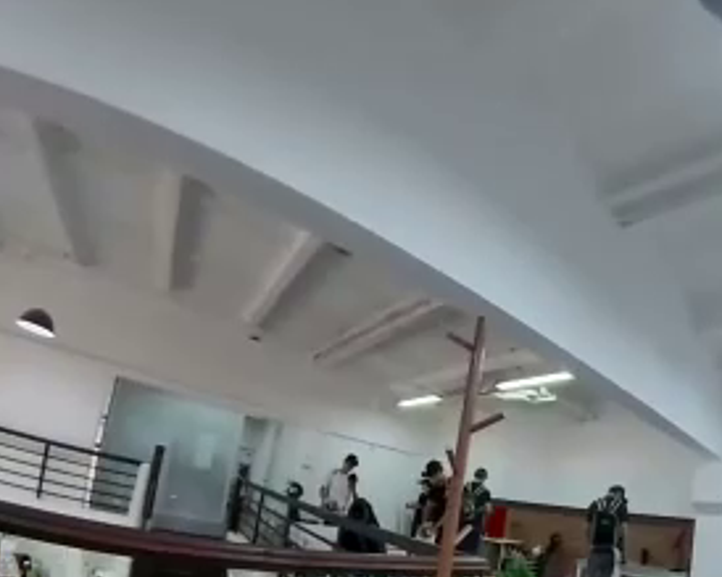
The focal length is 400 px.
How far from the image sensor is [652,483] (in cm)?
338.5

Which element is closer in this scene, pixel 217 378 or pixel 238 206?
pixel 238 206

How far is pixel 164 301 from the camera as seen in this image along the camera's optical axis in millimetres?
6310

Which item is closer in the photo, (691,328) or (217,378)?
(691,328)

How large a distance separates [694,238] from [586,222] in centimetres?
105.9

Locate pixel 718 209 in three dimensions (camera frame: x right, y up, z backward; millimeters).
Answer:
(2394, 785, -2202)

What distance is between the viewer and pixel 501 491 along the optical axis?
5081 millimetres

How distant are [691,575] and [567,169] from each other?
4219 mm

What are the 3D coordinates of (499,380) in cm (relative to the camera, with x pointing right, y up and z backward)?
(177.6, -116.0, -495.8)

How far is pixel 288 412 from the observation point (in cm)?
655.8

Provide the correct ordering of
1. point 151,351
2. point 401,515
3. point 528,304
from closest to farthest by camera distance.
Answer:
point 528,304 → point 401,515 → point 151,351

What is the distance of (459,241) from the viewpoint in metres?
1.781

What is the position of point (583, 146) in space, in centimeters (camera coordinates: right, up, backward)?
(137.6, 104.3, -247.2)

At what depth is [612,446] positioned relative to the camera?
4.049 meters

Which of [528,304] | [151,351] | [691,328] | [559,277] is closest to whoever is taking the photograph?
[528,304]

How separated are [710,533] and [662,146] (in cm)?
386.6

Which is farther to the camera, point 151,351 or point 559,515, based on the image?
point 151,351

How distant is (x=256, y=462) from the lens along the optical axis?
20.806 ft

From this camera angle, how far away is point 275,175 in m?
1.470

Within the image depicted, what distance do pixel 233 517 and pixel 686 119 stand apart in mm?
7254

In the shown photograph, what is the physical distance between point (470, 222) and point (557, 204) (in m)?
0.815

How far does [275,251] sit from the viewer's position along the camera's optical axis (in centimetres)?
497.4

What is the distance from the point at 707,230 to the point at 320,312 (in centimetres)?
468.0
